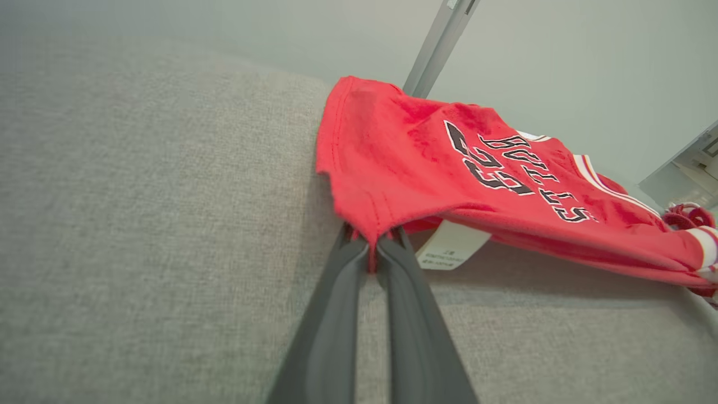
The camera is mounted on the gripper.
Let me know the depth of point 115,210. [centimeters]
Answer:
12.6 centimeters
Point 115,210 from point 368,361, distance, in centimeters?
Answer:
13.7 centimeters
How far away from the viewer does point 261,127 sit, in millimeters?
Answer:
204 millimeters
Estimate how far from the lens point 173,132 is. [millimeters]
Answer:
172 millimeters
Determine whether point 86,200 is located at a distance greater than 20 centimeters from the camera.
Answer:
no
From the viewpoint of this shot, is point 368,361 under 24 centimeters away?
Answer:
yes
